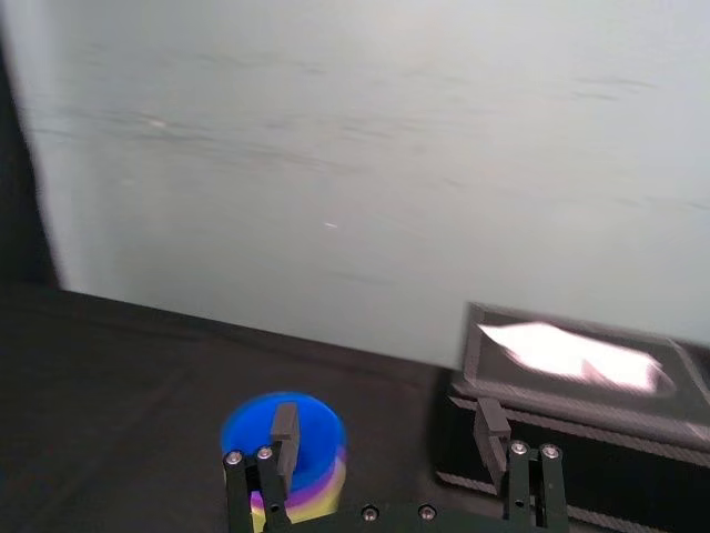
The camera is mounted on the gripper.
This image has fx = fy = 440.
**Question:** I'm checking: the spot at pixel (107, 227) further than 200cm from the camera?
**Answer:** nope

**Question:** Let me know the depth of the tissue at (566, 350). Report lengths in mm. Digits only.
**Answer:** 326

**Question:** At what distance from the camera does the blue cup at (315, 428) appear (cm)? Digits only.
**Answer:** 25.9

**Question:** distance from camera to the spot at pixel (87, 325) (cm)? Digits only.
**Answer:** 50.6

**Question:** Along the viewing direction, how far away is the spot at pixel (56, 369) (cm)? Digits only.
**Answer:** 43.6

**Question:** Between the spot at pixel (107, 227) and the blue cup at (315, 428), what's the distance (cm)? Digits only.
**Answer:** 80.1

